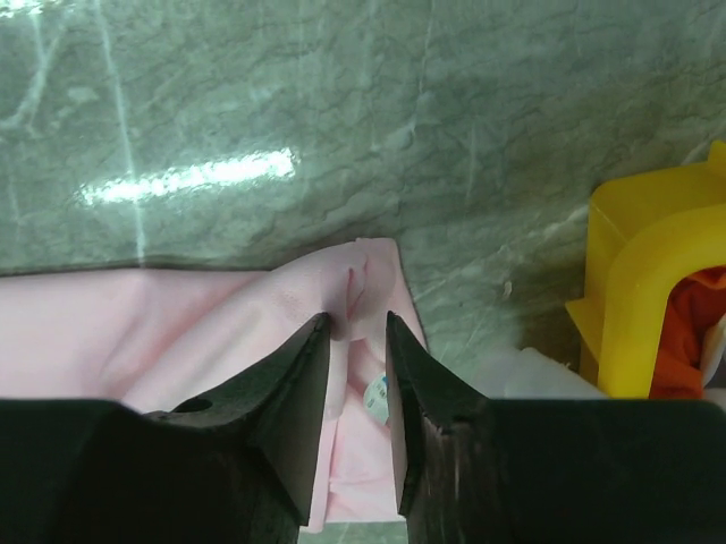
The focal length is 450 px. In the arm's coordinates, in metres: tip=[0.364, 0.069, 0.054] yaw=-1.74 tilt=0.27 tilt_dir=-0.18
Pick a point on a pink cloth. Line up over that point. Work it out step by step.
Pink cloth: at (148, 339)
Going straight down, the gripper lands at: (358, 277)
Gap right in the picture ≈ -0.096 m
Gap up in the picture ≈ -0.039 m
Picture right, in the arm's axes = (cos(yaw), sin(yaw)) = (cos(-1.74), sin(-1.74)) = (-0.168, -0.986)
Picture up, in the arm's axes = (-sin(yaw), cos(yaw)) = (0.986, -0.168)
Move = gap right * picture right + gap up * picture up = -0.096 * (-0.168, -0.986) + (-0.039) * (0.986, -0.168) = (-0.022, 0.101) m
Target = tip + move = (0.364, 0.069) + (-0.022, 0.101) = (0.342, 0.170) m
Distance to move = sqrt((-0.022)^2 + 0.101^2) = 0.103 m
Already lined up (within 0.02 m)? 0.103 >= 0.02, so no
